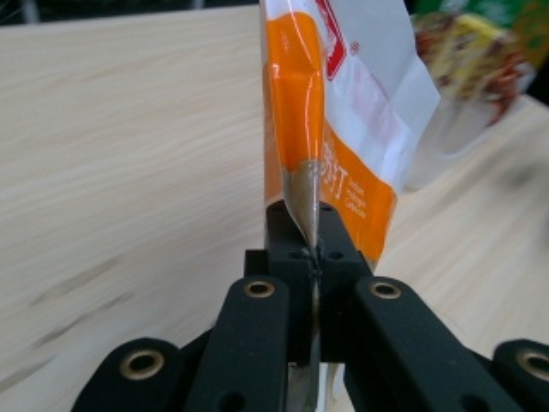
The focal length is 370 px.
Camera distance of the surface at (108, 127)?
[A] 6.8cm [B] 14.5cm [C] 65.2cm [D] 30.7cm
D
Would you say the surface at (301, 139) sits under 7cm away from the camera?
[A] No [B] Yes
A
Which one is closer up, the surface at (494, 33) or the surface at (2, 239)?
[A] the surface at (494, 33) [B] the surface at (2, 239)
B
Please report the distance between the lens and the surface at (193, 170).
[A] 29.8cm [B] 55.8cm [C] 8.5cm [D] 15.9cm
A
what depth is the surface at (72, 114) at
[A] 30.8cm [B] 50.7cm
A
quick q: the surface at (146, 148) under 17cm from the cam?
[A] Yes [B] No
B
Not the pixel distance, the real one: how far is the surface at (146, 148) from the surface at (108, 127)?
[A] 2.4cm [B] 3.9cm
B
